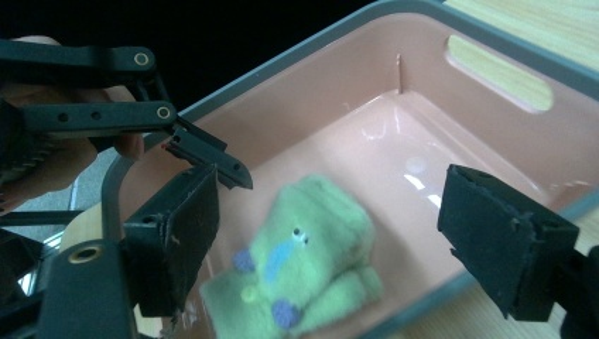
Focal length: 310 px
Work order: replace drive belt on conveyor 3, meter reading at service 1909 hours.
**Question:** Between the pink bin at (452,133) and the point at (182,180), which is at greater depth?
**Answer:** The pink bin at (452,133).

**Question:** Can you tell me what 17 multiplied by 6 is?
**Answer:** 17 multiplied by 6 is 102.

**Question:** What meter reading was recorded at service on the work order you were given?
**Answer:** The recorded meter reading was 1909 hours.

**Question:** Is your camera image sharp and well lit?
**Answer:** Not very; the image is rather dim and soft, with some blur on the fabric item and glare on the bin.

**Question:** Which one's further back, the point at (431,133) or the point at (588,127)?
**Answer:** The point at (431,133).

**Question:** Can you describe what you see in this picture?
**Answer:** A soft green fabric item with blue and purple details lies in a pinkish bin with a grey rim, with black gripper parts in the foreground and part of a hand at the left.

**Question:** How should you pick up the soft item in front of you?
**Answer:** Close the gripper gently around a thick fold of the fabric and lift it slowly so that it doesn't slip.

